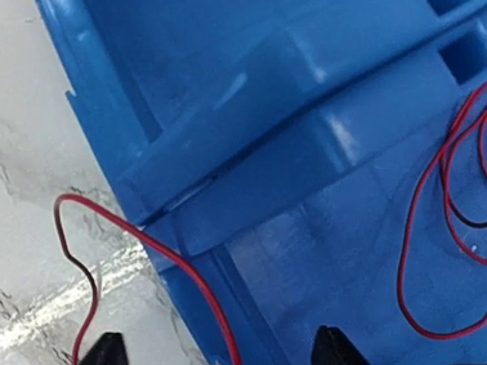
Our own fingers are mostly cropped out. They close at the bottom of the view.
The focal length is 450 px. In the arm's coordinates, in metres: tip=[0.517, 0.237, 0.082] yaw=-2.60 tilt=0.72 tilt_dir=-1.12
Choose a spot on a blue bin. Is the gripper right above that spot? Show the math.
Blue bin: at (275, 1)
Going straight down, the gripper lands at: (217, 342)
Gap right in the picture ≈ 0.030 m
Gap up in the picture ≈ 0.126 m
Picture right, in the arm's axes = (cos(yaw), sin(yaw)) = (cos(-2.60), sin(-2.60)) = (-0.857, -0.516)
Picture up, in the arm's axes = (-sin(yaw), cos(yaw)) = (0.516, -0.857)
Move = gap right × picture right + gap up × picture up = 0.030 × (-0.857, -0.516) + 0.126 × (0.516, -0.857) = (0.039, -0.123) m
Goal = tip + move = (0.517, 0.237) + (0.039, -0.123) = (0.556, 0.114) m
Distance to move = √(0.039² + (-0.123)²) = 0.129 m
Lined up (within 0.02 m)? 0.129 ≥ 0.02, so no
